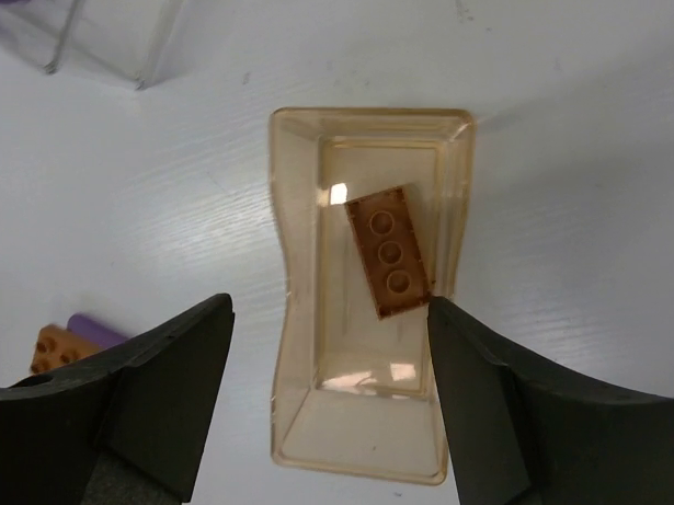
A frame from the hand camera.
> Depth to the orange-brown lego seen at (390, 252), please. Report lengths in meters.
0.225 meters.
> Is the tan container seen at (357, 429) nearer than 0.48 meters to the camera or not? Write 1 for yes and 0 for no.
1
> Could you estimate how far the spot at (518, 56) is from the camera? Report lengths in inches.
Roughly 8.3 inches from the viewpoint.
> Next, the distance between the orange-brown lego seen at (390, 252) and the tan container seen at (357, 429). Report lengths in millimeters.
Looks like 92 millimeters.
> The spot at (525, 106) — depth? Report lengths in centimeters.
21.3 centimeters or so.
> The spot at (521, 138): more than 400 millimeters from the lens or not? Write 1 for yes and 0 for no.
0
